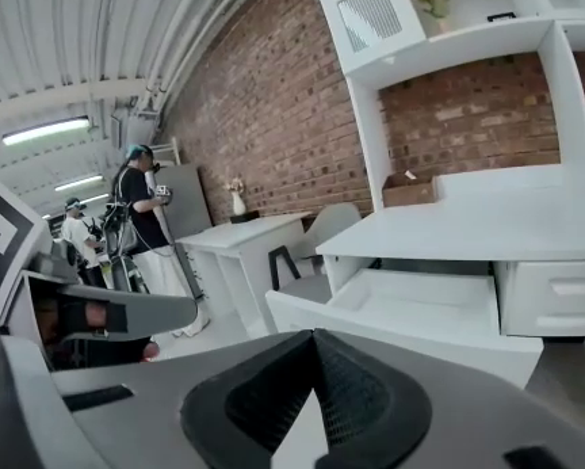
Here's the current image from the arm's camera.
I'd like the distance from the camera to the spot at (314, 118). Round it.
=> The spot at (314, 118) sits about 109 cm away.
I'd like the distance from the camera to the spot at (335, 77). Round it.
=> The spot at (335, 77) sits about 92 cm away.
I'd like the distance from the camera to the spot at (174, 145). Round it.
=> The spot at (174, 145) sits about 253 cm away.
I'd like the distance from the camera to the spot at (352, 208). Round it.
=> The spot at (352, 208) sits about 98 cm away.
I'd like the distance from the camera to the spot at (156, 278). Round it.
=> The spot at (156, 278) sits about 143 cm away.
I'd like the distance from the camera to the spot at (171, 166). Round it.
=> The spot at (171, 166) sits about 207 cm away.
